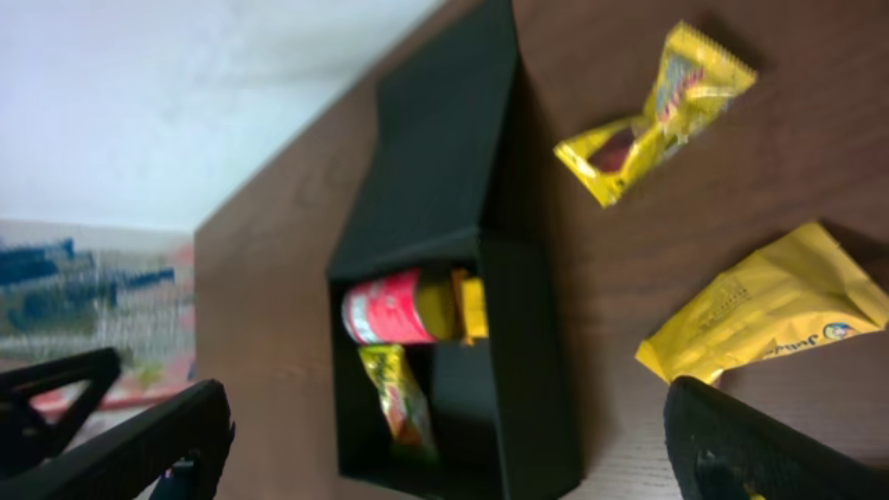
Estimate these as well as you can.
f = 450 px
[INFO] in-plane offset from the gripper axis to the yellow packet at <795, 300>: Right 16.4 cm / down 3.7 cm.
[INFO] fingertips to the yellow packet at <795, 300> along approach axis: 10.8 cm.
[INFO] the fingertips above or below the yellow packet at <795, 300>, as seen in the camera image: Below.
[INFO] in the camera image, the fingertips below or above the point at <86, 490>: Above.
